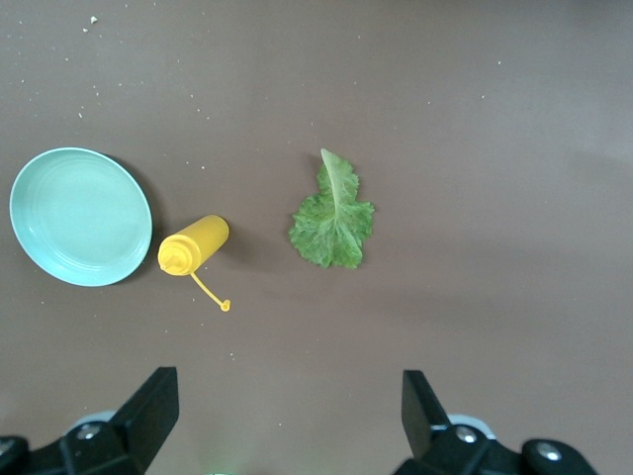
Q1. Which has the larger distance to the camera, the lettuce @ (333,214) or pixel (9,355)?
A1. pixel (9,355)

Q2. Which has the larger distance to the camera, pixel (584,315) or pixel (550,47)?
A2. pixel (584,315)

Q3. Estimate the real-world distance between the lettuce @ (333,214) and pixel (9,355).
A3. 58 centimeters

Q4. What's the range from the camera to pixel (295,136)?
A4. 53 centimeters

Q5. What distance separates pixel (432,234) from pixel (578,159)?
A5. 22 centimeters

